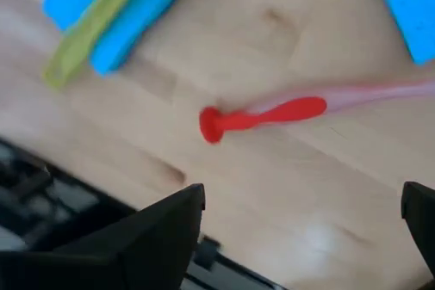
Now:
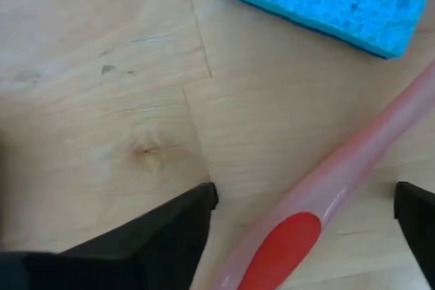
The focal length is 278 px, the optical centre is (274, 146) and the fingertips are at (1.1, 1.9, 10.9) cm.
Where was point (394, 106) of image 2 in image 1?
[402, 84]
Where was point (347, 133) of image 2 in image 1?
[372, 80]
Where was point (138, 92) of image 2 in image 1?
out of view
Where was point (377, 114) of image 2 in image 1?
[394, 81]
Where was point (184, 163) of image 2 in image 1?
[289, 35]
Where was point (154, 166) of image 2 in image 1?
[273, 26]
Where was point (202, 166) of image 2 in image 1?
[296, 43]
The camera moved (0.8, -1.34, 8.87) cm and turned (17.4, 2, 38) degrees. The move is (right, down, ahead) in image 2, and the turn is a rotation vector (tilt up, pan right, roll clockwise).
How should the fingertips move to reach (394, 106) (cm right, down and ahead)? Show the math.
Same point in image 1: (402, 84)
Lens distortion: small
Without the rotation = (402, 84) rotated by (-17.4, -2, -38) degrees = (349, 106)
Parallax in x = 349 − 394 = -45 px
Pixels from centre = 349 − 274 = 75 px
Depth = (focal length × move right − pixels from centre × move ahead) ÷ parallax = (278 × 0.8 − 75 × 8.87) ÷ (-45) = (222.4 − 665.25) ÷ (-45) = -442.85 ÷ (-45) = 9.8 cm
Right of the camera = (x − centre x) × depth ÷ focal length = (394 − 274) × 9.8 ÷ 278 = 4.2 cm
Down from the camera = (y − centre y) × depth ÷ focal length = (106 − 146) × 9.8 ÷ 278 = -1.4 cm
Offset = (right, down, depth) − fingertips = (4.2, -1.4, 9.8) − (1.1, 1.9, 10.9) = (3.1, -3.3, -1.1) cm
Between the fingers? no
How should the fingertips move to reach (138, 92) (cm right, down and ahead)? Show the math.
Same point in image 1: out of view, so can't triangulate
Estimated depth ≈ 9.3 cm
Right of the camera = (x − centre x) × depth ÷ focal length = (138 − 274) × 9.3 ÷ 278 = -4.5 cm
Down from the camera = (y − centre y) × depth ÷ focal length = (92 − 146) × 9.3 ÷ 278 = -1.8 cm
Offset = (right, down, depth) − fingertips = (-4.5, -1.8, 9.3) − (1.1, 1.9, 10.9) = (-5.6, -3.7, -1.6) cm
Between the fingers? no
